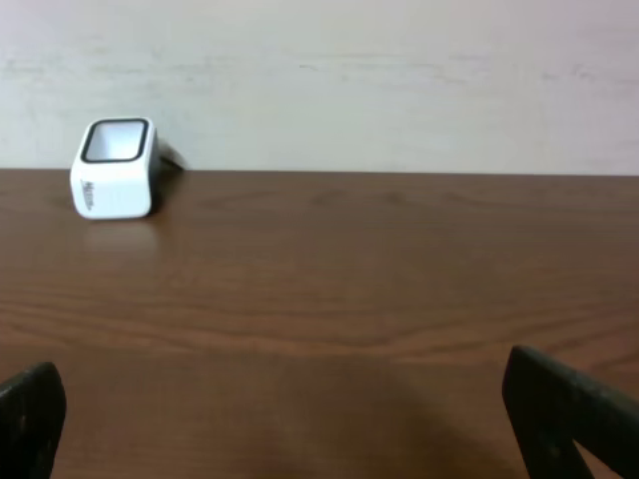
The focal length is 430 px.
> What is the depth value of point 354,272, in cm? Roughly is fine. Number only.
41
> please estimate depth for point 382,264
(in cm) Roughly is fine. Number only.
42
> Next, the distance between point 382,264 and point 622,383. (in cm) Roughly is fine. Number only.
20
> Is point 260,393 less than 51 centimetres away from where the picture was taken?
yep
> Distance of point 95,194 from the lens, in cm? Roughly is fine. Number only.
45
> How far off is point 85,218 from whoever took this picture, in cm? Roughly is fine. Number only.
48
